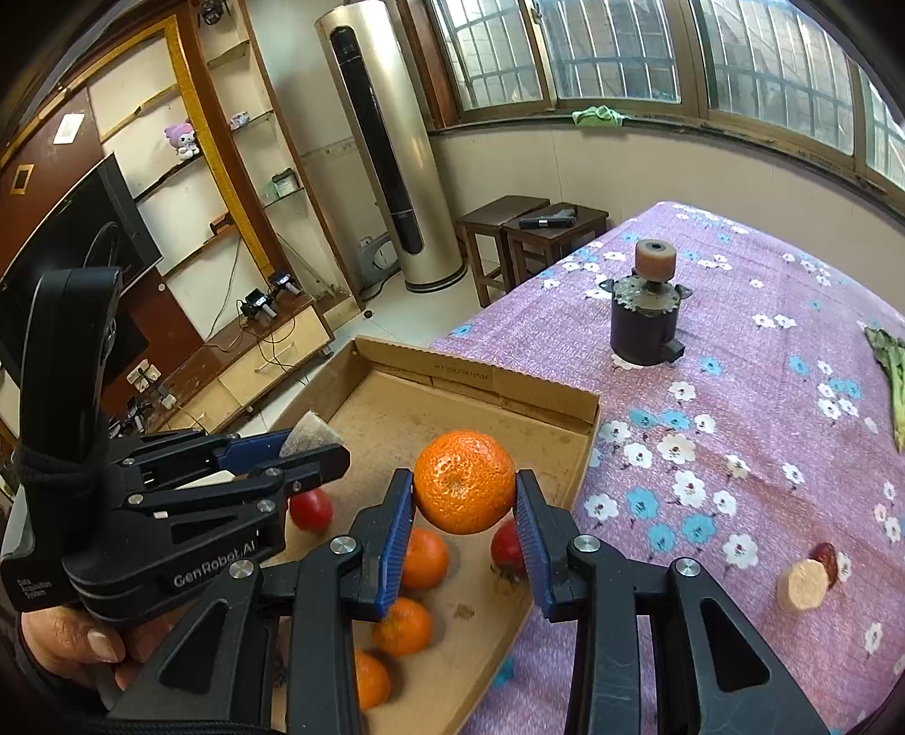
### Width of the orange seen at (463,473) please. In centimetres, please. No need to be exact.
3cm

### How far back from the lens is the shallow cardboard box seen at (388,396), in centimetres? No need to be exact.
28cm

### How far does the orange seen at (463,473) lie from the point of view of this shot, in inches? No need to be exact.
4in

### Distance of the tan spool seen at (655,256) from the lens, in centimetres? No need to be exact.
21cm

